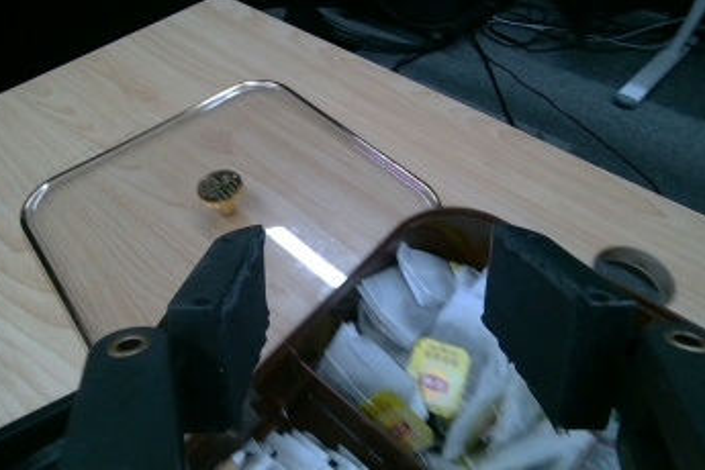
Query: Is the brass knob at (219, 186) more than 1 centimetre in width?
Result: yep
